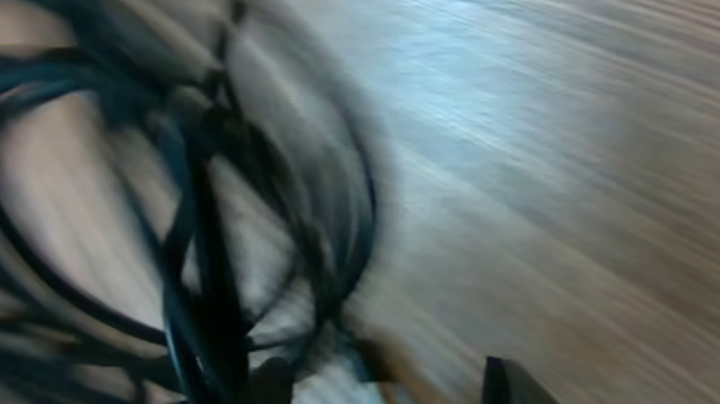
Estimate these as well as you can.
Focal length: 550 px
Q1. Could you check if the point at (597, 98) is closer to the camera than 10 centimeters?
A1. no

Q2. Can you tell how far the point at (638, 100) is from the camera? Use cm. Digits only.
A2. 17

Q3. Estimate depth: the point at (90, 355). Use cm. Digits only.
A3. 32

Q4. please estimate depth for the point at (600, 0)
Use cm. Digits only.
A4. 19

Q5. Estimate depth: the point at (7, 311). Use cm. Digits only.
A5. 37

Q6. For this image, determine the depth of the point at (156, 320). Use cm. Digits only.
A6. 29

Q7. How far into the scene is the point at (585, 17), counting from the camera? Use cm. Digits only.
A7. 19

